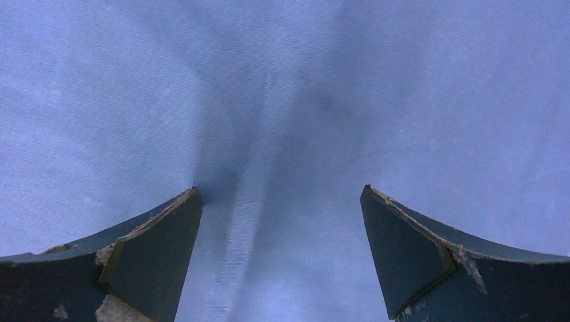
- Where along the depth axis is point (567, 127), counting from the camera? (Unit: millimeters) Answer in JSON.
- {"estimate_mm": 209}
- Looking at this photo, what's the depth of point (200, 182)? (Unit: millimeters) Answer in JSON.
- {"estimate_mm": 153}
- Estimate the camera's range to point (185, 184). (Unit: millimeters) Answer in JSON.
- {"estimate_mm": 151}
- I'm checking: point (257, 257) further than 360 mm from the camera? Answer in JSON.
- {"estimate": false}
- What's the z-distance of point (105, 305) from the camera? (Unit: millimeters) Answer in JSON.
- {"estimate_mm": 70}
